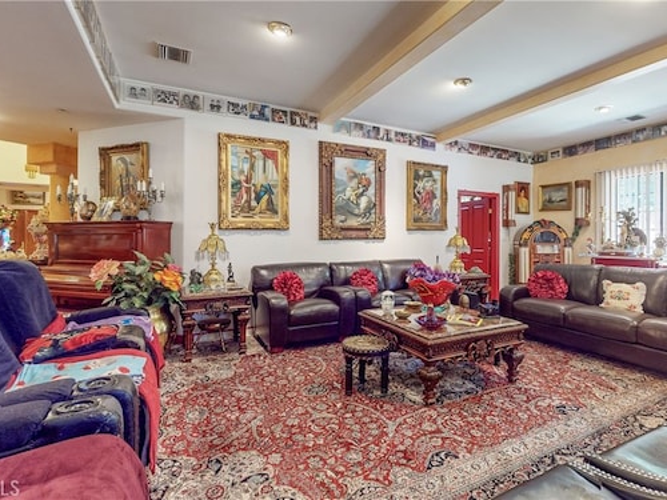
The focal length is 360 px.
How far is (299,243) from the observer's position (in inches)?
196

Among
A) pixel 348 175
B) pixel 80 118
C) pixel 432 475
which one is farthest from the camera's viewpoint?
pixel 348 175

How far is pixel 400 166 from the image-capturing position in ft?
18.6

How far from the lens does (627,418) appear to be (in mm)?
2298

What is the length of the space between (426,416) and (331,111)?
3.66 metres

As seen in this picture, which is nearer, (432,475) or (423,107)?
(432,475)

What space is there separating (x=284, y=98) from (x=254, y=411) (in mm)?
3602

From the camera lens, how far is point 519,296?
4262 millimetres

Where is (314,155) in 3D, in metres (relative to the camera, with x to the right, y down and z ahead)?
(-0.26, -1.32, 5.03)

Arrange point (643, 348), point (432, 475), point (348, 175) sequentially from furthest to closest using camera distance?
point (348, 175), point (643, 348), point (432, 475)

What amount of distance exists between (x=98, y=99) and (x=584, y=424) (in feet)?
16.3

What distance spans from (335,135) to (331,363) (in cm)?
324

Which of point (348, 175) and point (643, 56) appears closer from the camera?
point (643, 56)

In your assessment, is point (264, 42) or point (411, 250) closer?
point (264, 42)

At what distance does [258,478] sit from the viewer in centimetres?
182

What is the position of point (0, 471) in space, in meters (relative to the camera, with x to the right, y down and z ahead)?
(-0.93, 0.62, 1.04)

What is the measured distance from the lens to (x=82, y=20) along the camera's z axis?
8.32 feet

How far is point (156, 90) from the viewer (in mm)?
4136

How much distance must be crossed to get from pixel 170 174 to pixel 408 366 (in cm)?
348

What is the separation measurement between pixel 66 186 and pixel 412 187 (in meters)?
5.42

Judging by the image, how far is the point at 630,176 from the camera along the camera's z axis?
18.3ft

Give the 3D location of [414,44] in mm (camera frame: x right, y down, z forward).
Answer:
(663, -1672, 2894)

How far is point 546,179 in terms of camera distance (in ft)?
22.3
